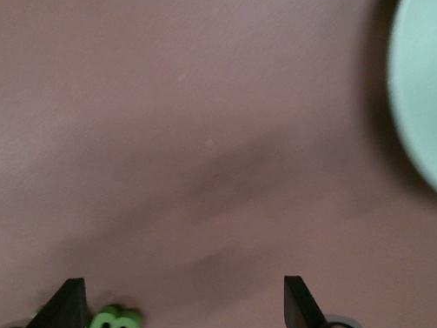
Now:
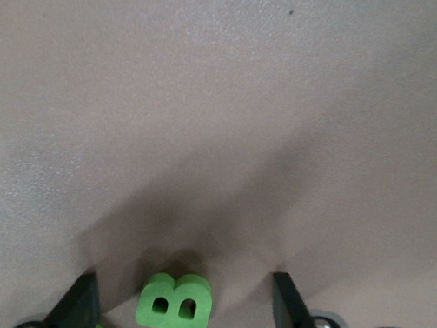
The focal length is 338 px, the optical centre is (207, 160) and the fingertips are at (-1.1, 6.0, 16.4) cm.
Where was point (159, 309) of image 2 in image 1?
out of view
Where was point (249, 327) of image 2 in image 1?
out of view
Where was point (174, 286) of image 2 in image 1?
[116, 317]
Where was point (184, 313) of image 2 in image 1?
out of view
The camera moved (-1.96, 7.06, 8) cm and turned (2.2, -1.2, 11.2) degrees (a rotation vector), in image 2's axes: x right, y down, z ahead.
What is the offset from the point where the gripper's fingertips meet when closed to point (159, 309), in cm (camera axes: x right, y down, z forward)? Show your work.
Match in image 1: out of view, so can't triangulate
Estimated depth: about 14.5 cm
Right of the camera = (x - centre x) * depth / focal length = (159 - 207) * 14.5 / 338 = -2.1 cm
Down from the camera = (y - centre y) * depth / focal length = (309 - 160) * 14.5 / 338 = 6.4 cm
From the fingertips = (right, down, depth) - fingertips = (-2.1, 6.4, 14.5) - (-1.1, 6.0, 16.4) = (-1.0, 0.4, -1.9) cm
Between the fingers? yes
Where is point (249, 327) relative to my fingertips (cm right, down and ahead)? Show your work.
Match in image 1: out of view, so can't triangulate
Estimated depth: about 15.4 cm
Right of the camera = (x - centre x) * depth / focal length = (249 - 207) * 15.4 / 338 = 1.9 cm
Down from the camera = (y - centre y) * depth / focal length = (327 - 160) * 15.4 / 338 = 7.6 cm
From the fingertips = (right, down, depth) - fingertips = (1.9, 7.6, 15.4) - (-1.1, 6.0, 16.4) = (3.0, 1.6, -1.0) cm
Between the fingers? maybe
